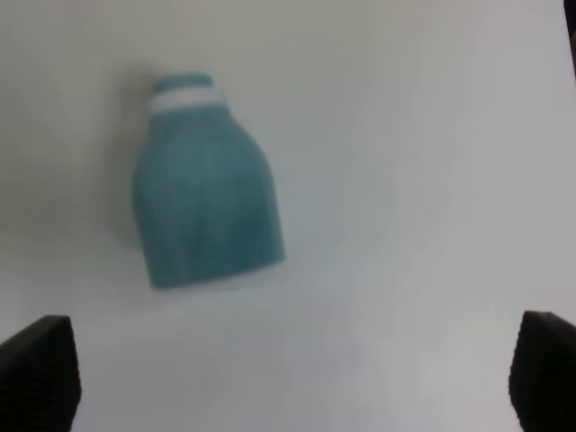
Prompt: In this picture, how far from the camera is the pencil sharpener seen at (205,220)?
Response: 21.2 centimeters

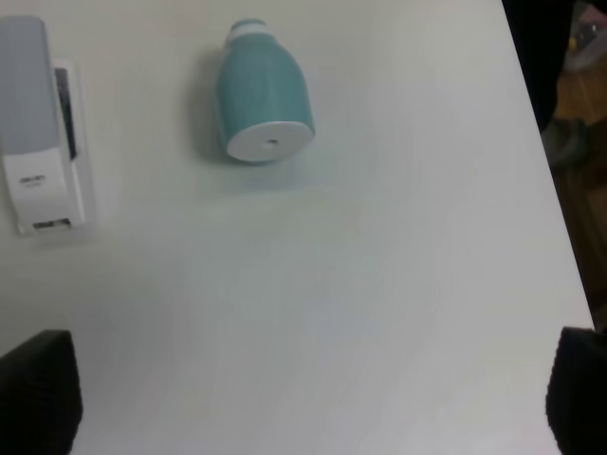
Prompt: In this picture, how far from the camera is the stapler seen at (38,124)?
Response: 35.5 centimeters

